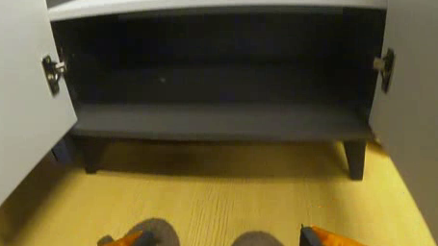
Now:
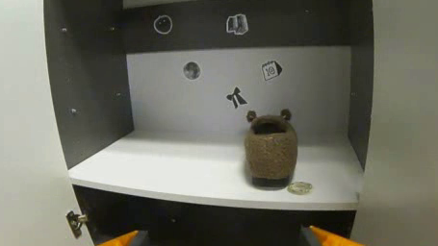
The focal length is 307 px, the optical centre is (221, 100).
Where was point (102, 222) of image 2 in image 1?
[82, 75]
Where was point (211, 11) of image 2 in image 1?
out of view
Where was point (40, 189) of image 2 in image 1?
[14, 23]
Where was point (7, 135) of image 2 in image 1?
out of view
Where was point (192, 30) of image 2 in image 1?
out of view
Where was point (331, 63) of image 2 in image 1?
out of view
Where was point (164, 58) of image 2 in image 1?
out of view
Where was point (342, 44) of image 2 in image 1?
out of view
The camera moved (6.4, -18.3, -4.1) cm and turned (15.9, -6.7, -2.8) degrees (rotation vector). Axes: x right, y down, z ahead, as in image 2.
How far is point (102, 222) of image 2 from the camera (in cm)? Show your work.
In image 1: (82, 75)
Lens distortion: too large to triangulate
Depth ≈ 53.9 cm
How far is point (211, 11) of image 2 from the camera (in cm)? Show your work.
In image 1: out of view, so can't triangulate
Depth ≈ 63.9 cm
